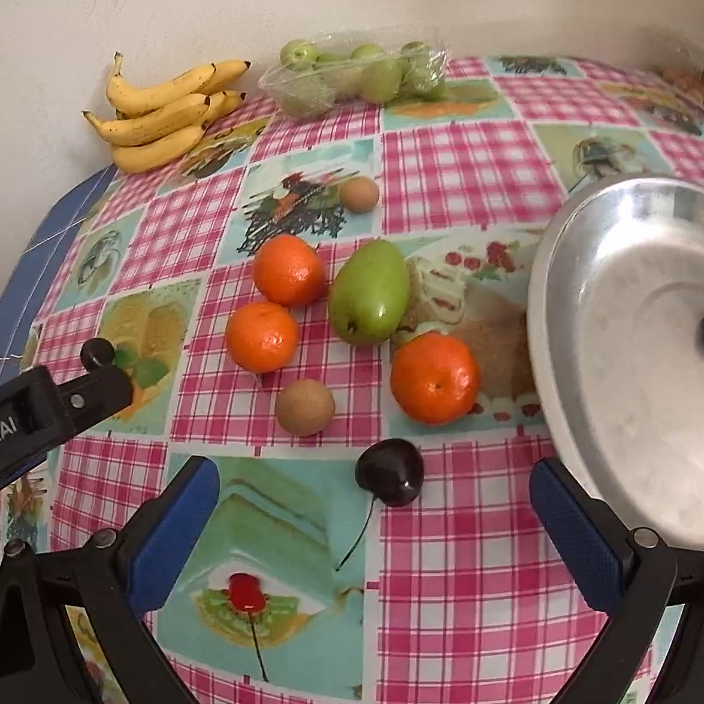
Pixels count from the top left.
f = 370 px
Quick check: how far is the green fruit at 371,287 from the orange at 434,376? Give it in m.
About 0.050 m

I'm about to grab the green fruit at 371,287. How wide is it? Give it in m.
About 0.035 m

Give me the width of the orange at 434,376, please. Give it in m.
About 0.035 m

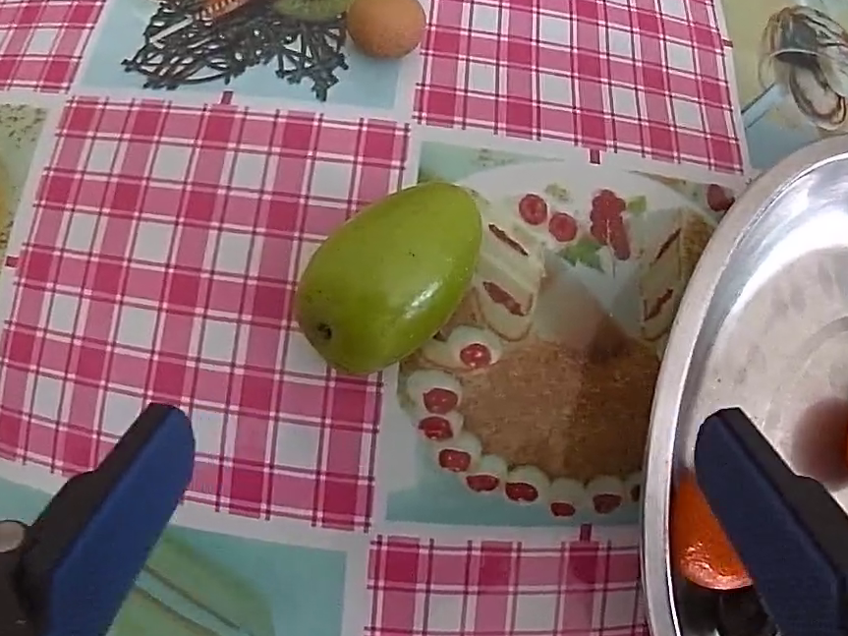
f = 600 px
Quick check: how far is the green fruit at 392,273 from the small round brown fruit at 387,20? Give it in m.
About 0.088 m

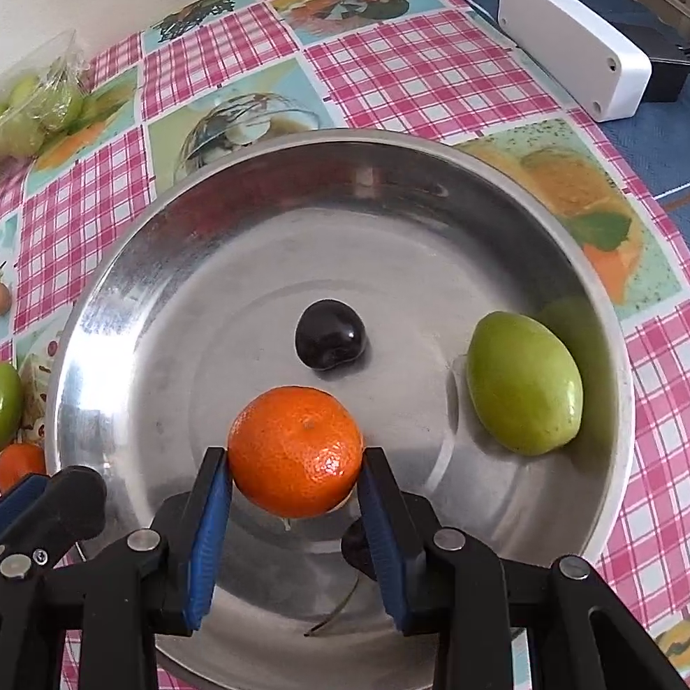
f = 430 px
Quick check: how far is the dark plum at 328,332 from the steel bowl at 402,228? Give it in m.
About 0.063 m

